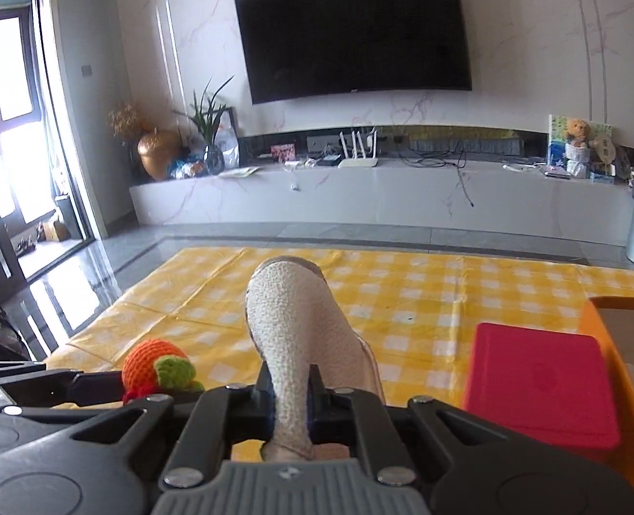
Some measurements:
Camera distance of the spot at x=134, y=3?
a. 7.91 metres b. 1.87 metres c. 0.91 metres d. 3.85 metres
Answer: b
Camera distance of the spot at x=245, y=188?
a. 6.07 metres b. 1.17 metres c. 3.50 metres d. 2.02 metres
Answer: d
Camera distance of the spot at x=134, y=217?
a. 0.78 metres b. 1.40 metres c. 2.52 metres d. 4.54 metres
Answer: c
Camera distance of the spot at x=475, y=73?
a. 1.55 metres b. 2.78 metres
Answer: a
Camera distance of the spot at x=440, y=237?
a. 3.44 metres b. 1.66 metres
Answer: b
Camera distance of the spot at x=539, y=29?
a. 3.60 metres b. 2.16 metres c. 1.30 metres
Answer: c
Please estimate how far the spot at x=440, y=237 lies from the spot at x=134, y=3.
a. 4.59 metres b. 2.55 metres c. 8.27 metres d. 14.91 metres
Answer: b
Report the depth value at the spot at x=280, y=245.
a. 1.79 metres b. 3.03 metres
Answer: a
